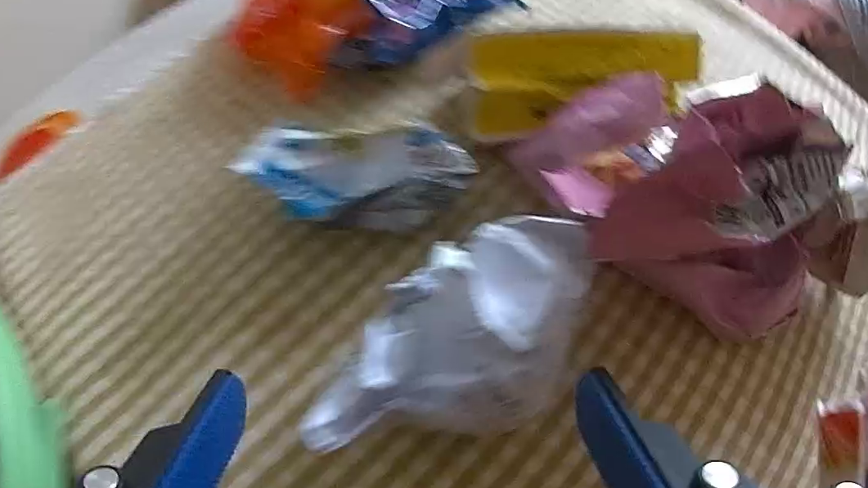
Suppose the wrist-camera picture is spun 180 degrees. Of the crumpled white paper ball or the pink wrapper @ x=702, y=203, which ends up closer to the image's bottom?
The pink wrapper
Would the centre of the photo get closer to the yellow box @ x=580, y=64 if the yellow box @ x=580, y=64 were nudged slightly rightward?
No
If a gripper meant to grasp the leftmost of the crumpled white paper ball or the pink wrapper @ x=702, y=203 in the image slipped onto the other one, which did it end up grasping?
The pink wrapper
